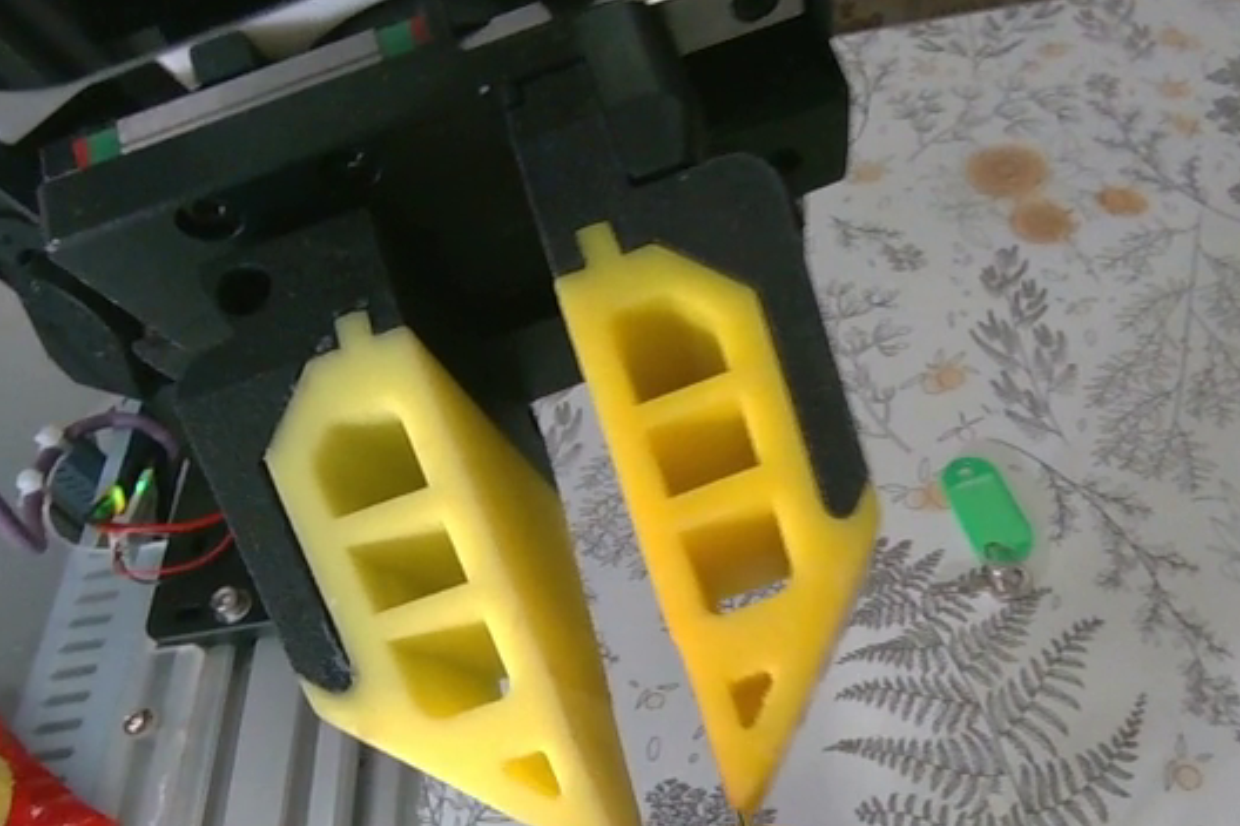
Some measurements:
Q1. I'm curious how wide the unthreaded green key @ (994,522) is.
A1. approx. 2 centimeters

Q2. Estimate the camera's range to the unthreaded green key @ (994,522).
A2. approx. 33 centimeters

